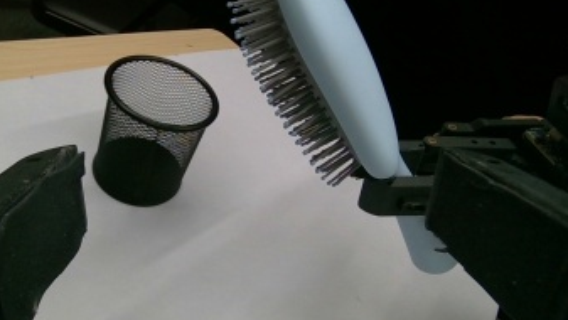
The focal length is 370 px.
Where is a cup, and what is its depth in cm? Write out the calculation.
Position in the image: (162, 105)
Opposite edges: (146, 207), (166, 60)
Span in the image = √((166 - 146)² + (207 - 60)²) = 148 px
True span ≈ 12.8 cm
Depth = focal length · true span / span in the image = 370 · 12.8 / 148 = 32.0 cm
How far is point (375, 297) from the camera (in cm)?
35.2
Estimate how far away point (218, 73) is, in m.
0.537
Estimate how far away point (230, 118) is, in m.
0.469
